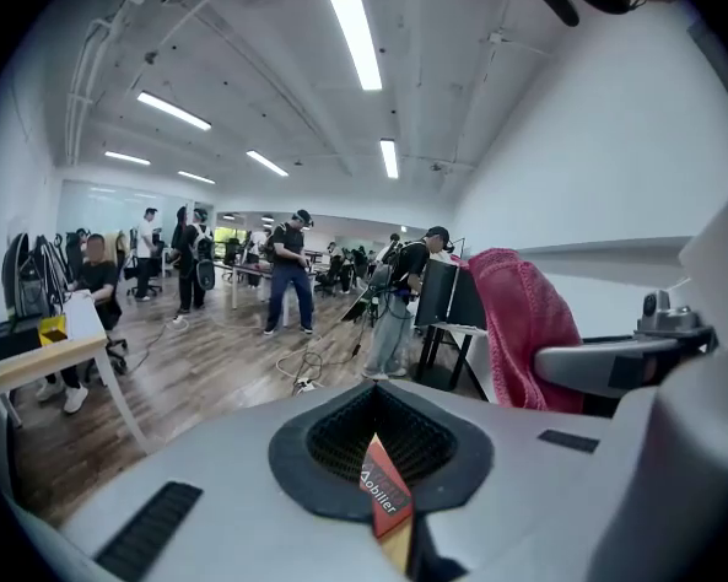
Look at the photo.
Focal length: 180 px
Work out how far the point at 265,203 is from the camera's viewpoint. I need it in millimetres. Roughly 4914 mm from the viewpoint.
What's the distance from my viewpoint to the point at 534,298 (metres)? Depth: 0.108 m.
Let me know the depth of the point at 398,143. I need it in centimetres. The depth is 278.3 cm.
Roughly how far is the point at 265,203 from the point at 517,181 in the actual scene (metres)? Close to 5.930 m.
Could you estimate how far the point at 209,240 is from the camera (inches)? Roughly 88.8 in from the viewpoint.
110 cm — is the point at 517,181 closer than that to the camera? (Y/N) N
